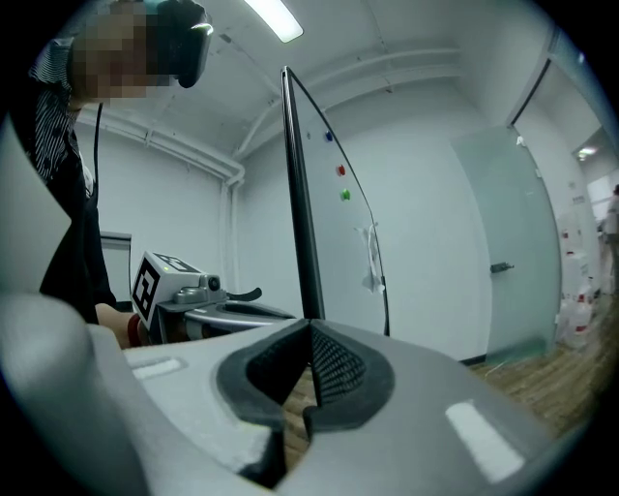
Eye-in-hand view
- Tell me: pixel <222, 312> or pixel <286, 234>, which is nearer the camera?
a) pixel <286, 234>
b) pixel <222, 312>
- b)
- Less than 90 in from the camera: is that where pixel <379, 197> is?
a) No
b) Yes
- b)
- I need to know which is nearer the camera, pixel <435, 255> or pixel <177, 201>.
a) pixel <177, 201>
b) pixel <435, 255>
- b)
- Where along the depth axis is pixel <423, 201>, counting from the camera?
a) 21.4 in
b) 9.9 in
c) 46.2 in
- c)
- Need depth of pixel <427, 308> from the camera.
a) 43.1 in
b) 71.7 in
c) 15.5 in
d) 25.9 in
- a)
